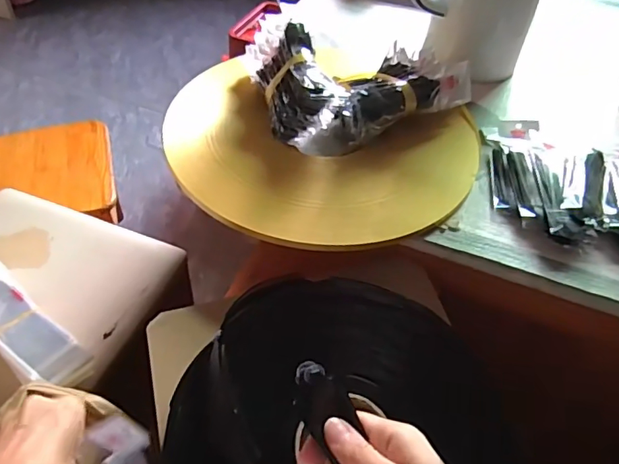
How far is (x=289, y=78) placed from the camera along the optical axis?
1.893 feet

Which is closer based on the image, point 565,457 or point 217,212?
point 217,212

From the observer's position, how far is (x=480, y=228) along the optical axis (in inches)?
20.93

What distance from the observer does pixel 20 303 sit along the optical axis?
0.602m

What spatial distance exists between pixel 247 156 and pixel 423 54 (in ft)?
0.915

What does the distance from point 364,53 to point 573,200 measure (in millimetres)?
422

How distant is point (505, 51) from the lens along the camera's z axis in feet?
2.342

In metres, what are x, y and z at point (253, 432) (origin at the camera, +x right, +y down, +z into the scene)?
(-0.044, 0.156, 0.397)

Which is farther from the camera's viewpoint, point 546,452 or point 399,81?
point 546,452

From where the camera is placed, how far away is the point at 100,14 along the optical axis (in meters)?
1.983

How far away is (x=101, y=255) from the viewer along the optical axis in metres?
0.710

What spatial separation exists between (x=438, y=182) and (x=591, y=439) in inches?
15.87

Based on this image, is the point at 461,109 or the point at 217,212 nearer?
the point at 217,212

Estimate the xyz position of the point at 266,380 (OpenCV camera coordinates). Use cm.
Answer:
(-3.5, 12.0, 41.2)

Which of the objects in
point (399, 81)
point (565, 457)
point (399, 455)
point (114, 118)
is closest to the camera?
point (399, 455)

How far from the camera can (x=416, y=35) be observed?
0.851 meters

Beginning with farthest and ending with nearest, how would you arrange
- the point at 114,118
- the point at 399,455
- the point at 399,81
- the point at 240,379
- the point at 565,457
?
the point at 114,118, the point at 565,457, the point at 399,81, the point at 240,379, the point at 399,455

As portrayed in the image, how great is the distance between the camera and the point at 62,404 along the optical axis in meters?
0.366

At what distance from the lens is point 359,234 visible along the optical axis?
0.509 metres

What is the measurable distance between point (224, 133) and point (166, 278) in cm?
23.2

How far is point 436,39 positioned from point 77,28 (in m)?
1.719

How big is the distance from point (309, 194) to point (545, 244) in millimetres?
254

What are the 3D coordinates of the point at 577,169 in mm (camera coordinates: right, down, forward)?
(301, -71, 550)
